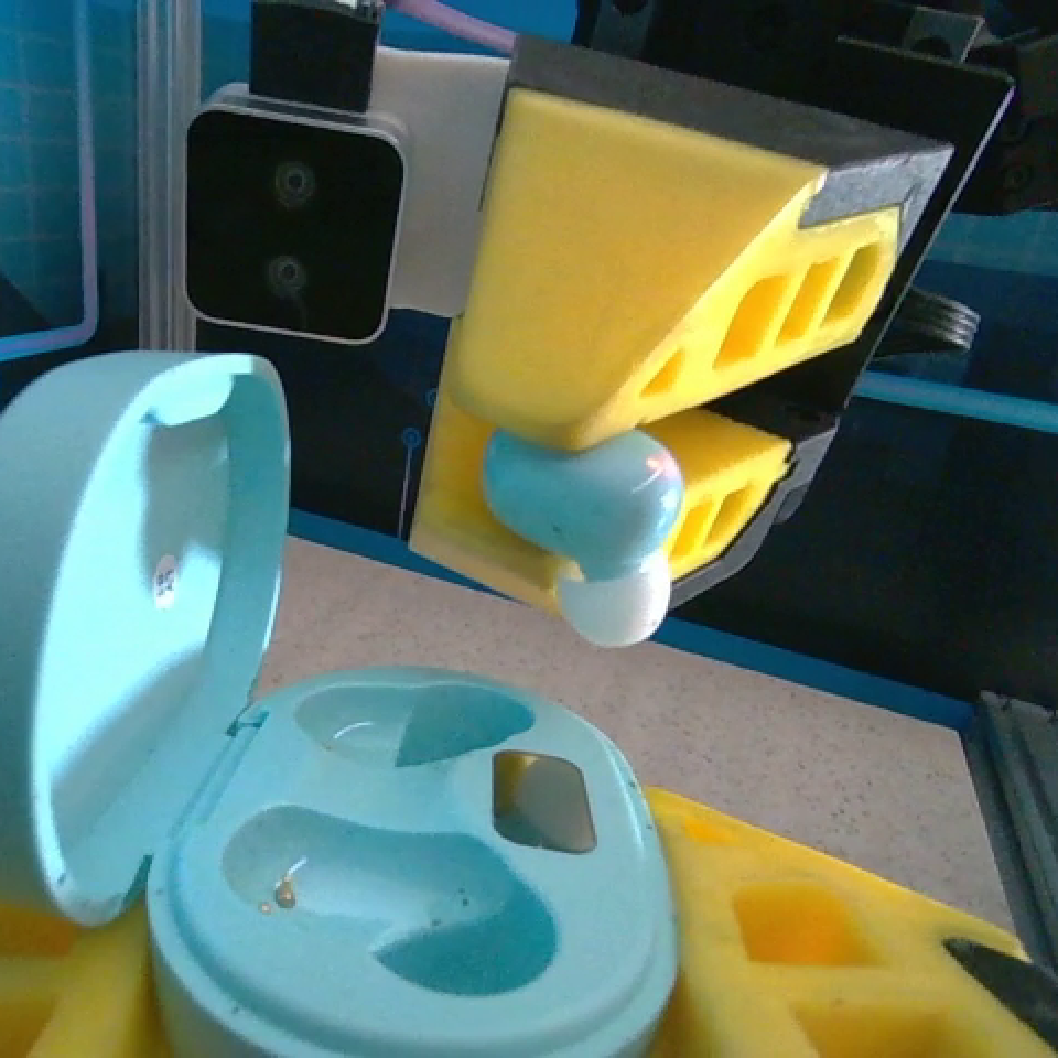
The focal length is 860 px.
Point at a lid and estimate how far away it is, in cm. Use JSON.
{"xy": [102, 589], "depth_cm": 7.0}
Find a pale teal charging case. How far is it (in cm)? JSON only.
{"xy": [386, 860], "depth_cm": 6.9}
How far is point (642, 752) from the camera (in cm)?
52.4
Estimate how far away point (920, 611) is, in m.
0.627
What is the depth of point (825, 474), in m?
0.626
